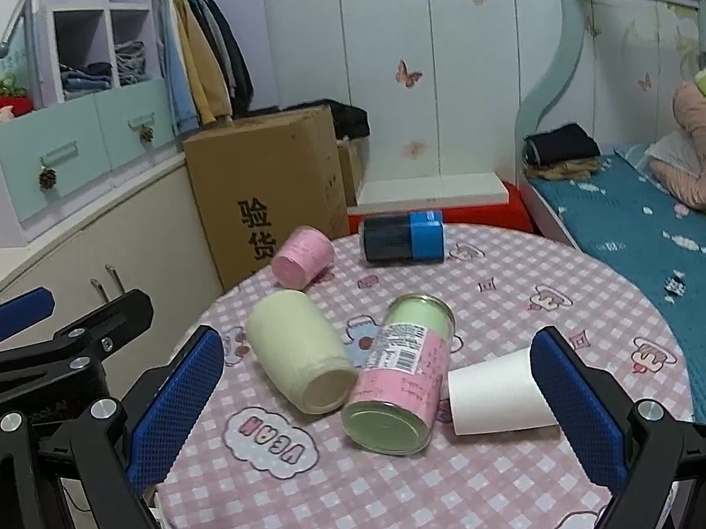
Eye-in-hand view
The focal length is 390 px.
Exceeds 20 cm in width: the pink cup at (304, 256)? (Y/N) N
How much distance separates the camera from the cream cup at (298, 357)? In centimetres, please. 29.6 cm
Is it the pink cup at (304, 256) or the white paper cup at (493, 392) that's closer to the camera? the white paper cup
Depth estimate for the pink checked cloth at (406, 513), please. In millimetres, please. 214 mm
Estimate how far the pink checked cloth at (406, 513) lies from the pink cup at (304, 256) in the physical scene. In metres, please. 0.343 m
